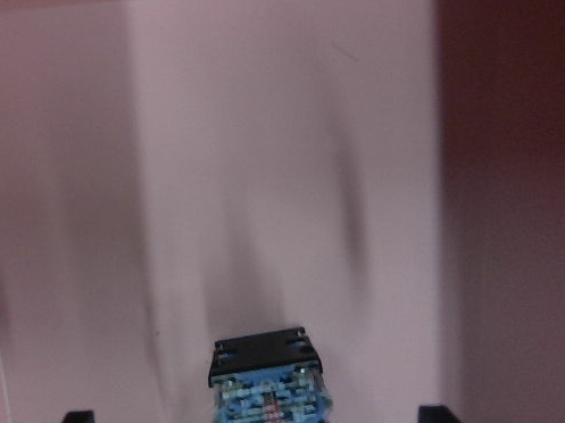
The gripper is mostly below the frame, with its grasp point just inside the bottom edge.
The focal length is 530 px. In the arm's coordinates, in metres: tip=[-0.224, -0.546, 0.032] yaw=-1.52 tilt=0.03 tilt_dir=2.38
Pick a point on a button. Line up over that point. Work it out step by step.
Button: pixel (271, 405)
Where the gripper would land: (253, 420)
Offset right in the picture ≈ 0.005 m
Offset up in the picture ≈ 0.005 m
Picture right, in the arm's axes = (cos(yaw), sin(yaw)) = (cos(-1.52), sin(-1.52)) = (0.051, -0.999)
Picture up, in the arm's axes = (-sin(yaw), cos(yaw)) = (0.999, 0.051)
Move = offset right * picture right + offset up * picture up = 0.005 * (0.051, -0.999) + 0.005 * (0.999, 0.051) = (0.005, -0.005) m
Target = tip + move = (-0.224, -0.546) + (0.005, -0.005) = (-0.219, -0.551) m
Length of the move = sqrt(0.005^2 + (-0.005)^2) = 0.007 m
Lined up before the move (within 0.02 m)? 0.007 < 0.02, so yes
